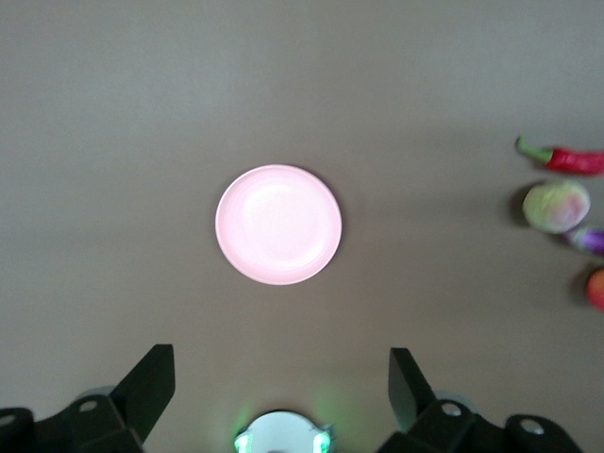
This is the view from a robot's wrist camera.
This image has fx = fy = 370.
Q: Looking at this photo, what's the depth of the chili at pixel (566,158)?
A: 20.5 inches.
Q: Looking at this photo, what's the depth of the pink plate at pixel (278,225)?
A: 23.6 inches.
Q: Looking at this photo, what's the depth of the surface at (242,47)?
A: 20.5 inches.
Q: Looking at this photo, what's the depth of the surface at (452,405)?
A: 4.2 inches.
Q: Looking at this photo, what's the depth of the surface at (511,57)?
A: 20.2 inches.
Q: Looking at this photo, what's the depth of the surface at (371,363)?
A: 27.1 inches.
